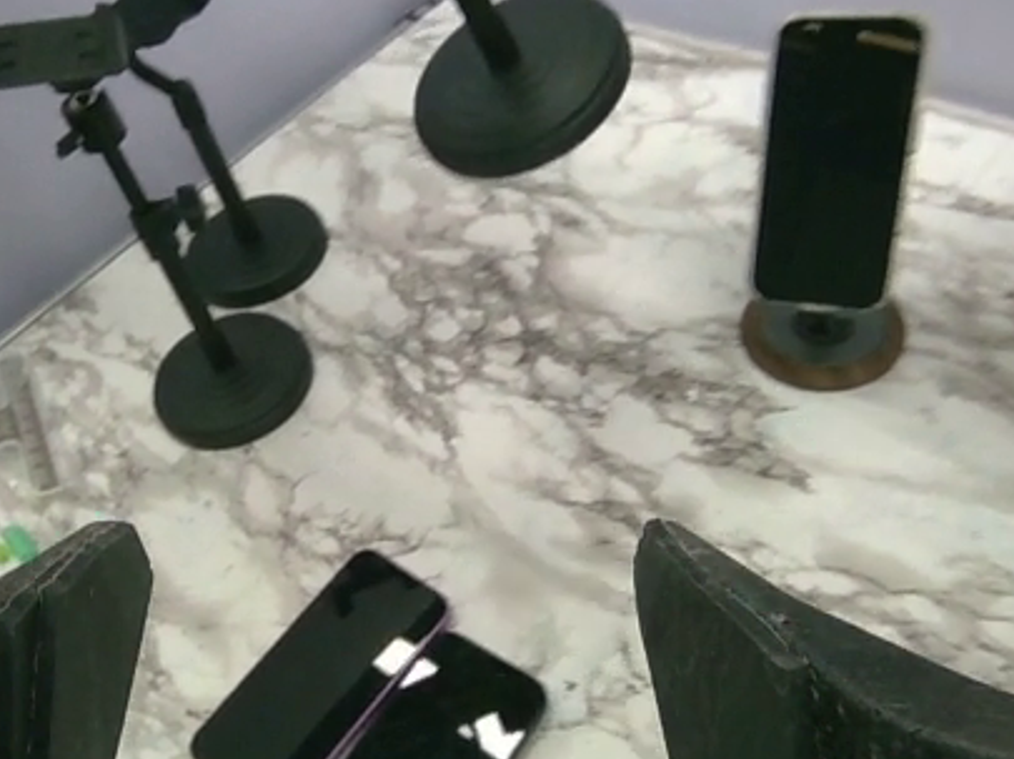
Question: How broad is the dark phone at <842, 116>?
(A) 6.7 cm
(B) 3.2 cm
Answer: (A) 6.7 cm

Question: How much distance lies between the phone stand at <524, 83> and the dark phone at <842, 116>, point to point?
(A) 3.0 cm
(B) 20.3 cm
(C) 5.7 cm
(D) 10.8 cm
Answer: (B) 20.3 cm

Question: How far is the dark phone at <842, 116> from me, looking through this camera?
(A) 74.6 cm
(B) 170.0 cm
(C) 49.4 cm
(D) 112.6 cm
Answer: (C) 49.4 cm

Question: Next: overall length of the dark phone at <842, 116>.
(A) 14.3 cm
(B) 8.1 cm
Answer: (A) 14.3 cm

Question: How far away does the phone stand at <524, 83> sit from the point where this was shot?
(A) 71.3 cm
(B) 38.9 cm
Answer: (B) 38.9 cm

